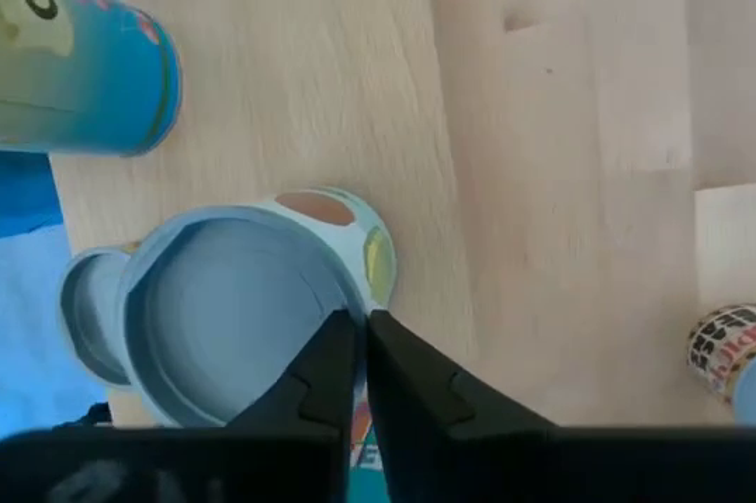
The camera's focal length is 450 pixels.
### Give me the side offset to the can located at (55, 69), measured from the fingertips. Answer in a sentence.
The left/right displacement of the can located at (55, 69) relative to the tool tip is 9 cm left.

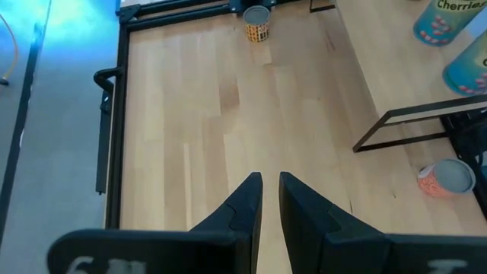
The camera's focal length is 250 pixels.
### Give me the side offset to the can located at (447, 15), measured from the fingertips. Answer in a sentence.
The left/right displacement of the can located at (447, 15) relative to the tool tip is 29 cm right.

